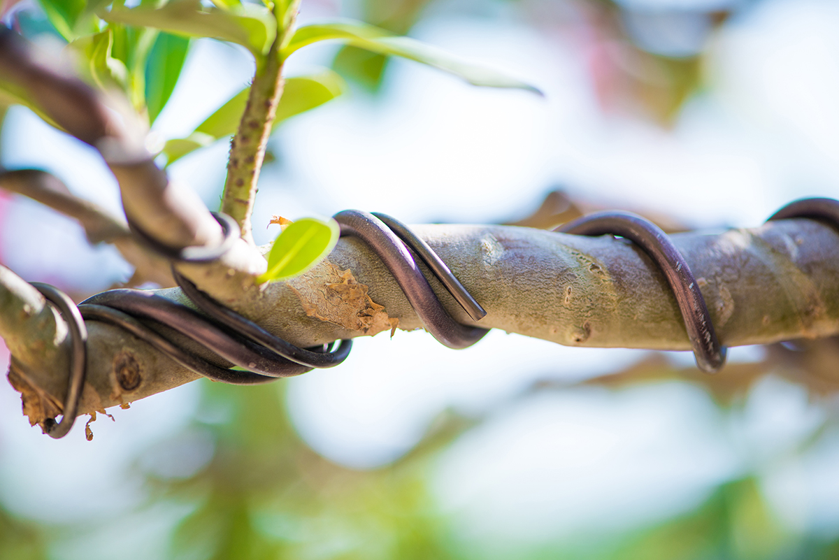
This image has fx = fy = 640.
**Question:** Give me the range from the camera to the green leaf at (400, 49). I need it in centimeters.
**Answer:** 11.5 centimeters

